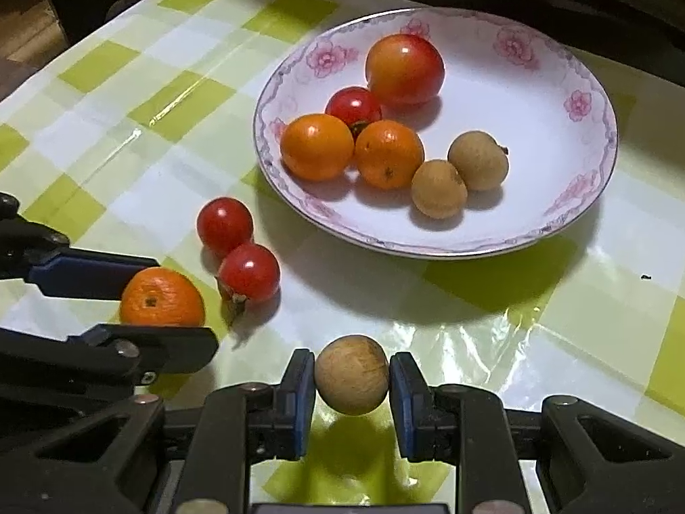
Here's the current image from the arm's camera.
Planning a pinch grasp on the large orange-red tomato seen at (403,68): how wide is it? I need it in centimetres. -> 4.2 cm
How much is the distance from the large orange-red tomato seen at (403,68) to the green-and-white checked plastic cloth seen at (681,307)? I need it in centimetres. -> 18.4 cm
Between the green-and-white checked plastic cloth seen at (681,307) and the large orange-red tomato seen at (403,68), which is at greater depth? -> the large orange-red tomato
